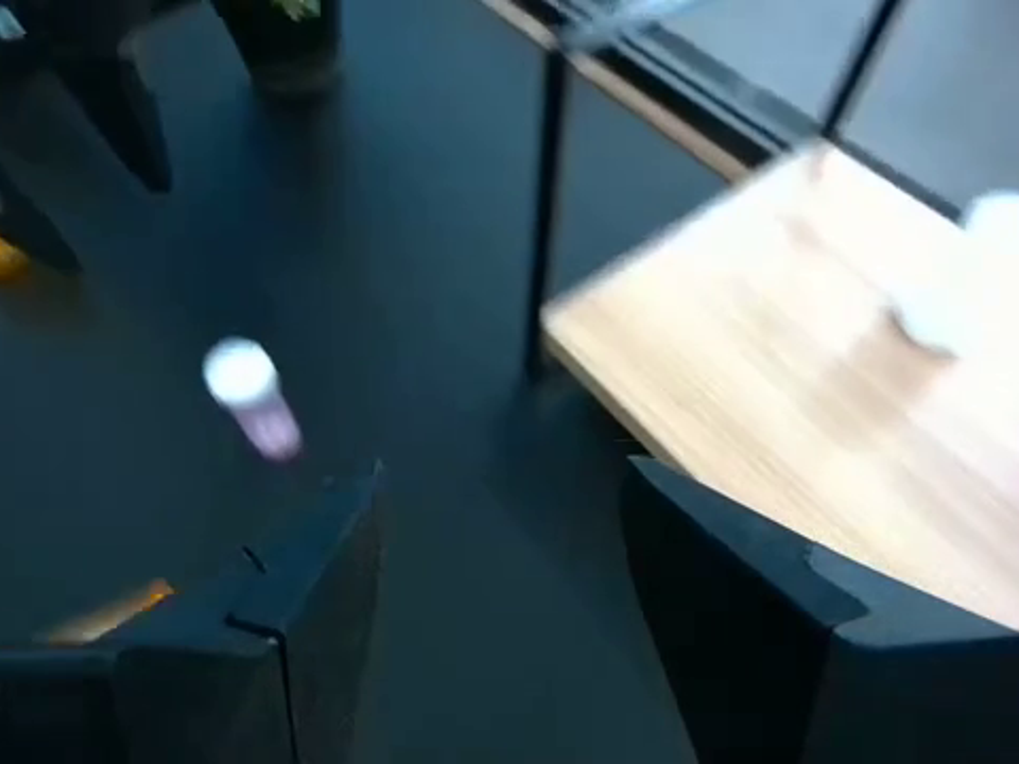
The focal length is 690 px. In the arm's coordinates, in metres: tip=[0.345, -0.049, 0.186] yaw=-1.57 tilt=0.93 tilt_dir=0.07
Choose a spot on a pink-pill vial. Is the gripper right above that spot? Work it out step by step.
Pink-pill vial: pixel (236, 368)
Where the gripper would land: (520, 690)
Offset right in the image ~ -0.110 m
Offset up in the image ~ 0.111 m
Image right, in the arm's axes = (cos(yaw), sin(yaw)) = (cos(-1.57), sin(-1.57)) = (0.001, -1.000)
Image up, in the arm's axes = (-sin(yaw), cos(yaw)) = (1.000, 0.001)
Move = offset right * image right + offset up * image up = -0.110 * (0.001, -1.000) + 0.111 * (1.000, 0.001) = (0.111, 0.110) m
Goal = tip + move = (0.345, -0.049) + (0.111, 0.110) = (0.456, 0.061) m
Length of the move = sqrt(0.111**2 + 0.110**2) = 0.156 m
Lined up (within 0.02 m)? 0.156 >= 0.02, so no
